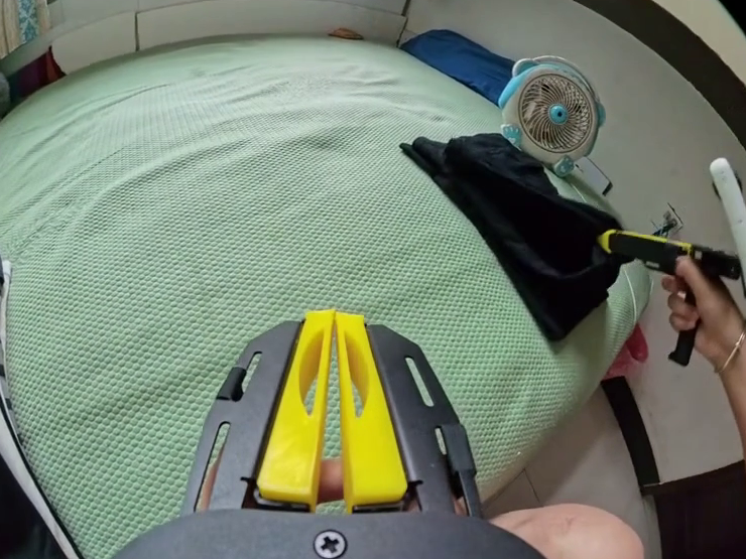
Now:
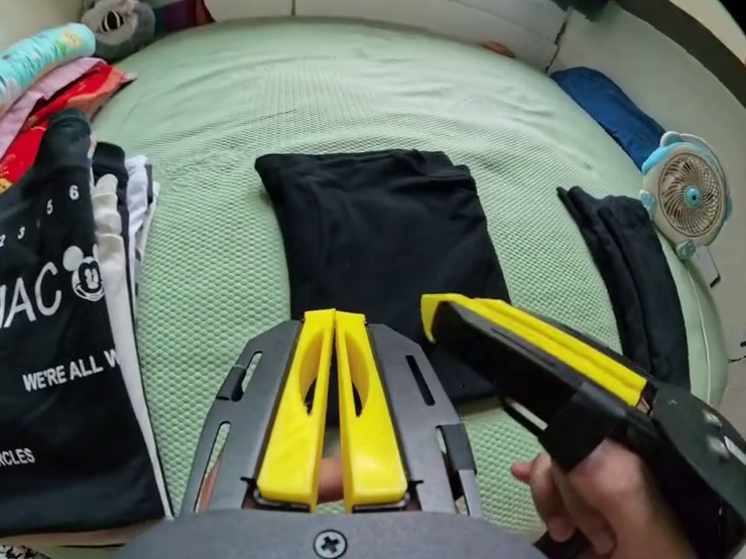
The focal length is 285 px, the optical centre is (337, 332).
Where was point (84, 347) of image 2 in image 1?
out of view
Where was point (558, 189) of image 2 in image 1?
[402, 146]
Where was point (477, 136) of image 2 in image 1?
[309, 120]
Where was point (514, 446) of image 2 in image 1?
hidden
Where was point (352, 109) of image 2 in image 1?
[178, 130]
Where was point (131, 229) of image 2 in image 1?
out of view
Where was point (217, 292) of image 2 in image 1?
[65, 352]
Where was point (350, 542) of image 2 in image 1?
on the gripper
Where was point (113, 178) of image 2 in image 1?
out of view
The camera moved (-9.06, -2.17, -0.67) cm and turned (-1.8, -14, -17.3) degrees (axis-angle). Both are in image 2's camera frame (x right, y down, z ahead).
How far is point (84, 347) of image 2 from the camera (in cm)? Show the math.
In image 1: out of view, so can't triangulate
Estimated depth ≈ 16.7 cm
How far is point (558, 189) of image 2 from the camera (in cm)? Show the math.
In image 1: (402, 146)
Lens distortion: too large to triangulate
Estimated depth ≈ 38.6 cm
